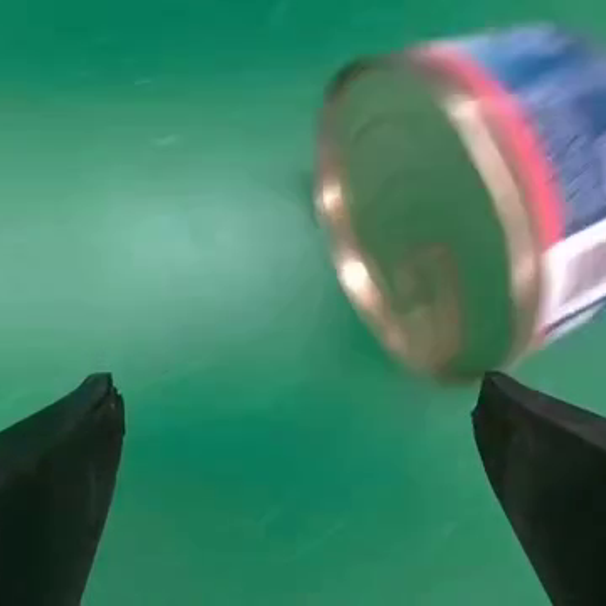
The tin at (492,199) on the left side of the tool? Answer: no
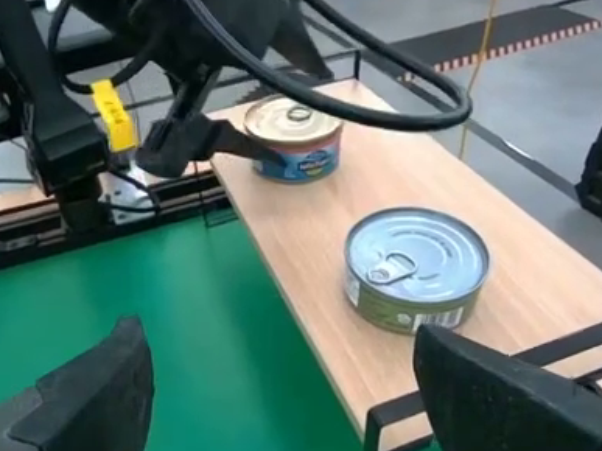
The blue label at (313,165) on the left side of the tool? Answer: no
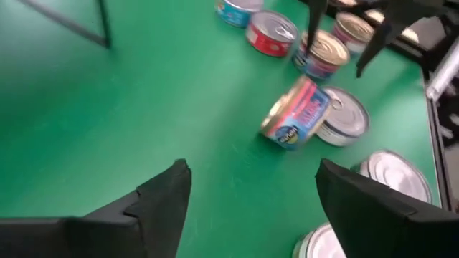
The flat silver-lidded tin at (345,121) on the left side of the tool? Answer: no
